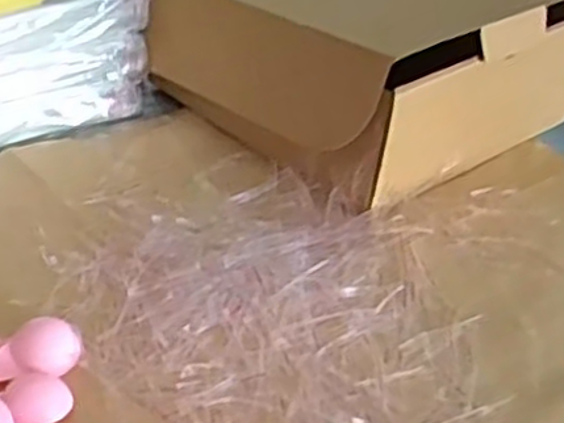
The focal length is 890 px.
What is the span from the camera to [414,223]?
0.613 metres

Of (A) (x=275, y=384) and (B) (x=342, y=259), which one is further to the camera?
(B) (x=342, y=259)

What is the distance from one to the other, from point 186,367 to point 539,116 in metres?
0.401

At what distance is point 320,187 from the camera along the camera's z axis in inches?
25.54

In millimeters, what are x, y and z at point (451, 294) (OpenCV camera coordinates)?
(103, 51, 556)

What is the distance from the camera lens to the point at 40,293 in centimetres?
51.3

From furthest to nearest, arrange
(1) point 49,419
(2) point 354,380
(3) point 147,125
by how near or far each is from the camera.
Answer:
(3) point 147,125, (2) point 354,380, (1) point 49,419

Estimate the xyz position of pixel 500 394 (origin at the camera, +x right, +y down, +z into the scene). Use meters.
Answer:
(0.117, 0.099, 0.489)

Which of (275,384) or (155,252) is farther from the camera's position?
(155,252)

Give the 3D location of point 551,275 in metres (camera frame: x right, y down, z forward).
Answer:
(0.170, 0.041, 0.585)

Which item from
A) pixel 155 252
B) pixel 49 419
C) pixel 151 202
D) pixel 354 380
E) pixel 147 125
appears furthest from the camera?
pixel 147 125

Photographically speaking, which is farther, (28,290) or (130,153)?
(130,153)

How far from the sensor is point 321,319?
517 mm

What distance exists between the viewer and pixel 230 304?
51.8 centimetres

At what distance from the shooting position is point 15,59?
64.9 cm

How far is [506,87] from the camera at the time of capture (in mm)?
684

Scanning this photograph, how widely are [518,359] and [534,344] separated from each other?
17 millimetres

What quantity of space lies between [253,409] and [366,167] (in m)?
0.216

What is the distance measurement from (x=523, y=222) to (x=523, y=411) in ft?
0.623

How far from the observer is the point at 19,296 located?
20.16 inches

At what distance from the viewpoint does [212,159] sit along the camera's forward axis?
0.679 metres

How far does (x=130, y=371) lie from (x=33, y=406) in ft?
0.175

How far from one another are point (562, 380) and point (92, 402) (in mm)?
253
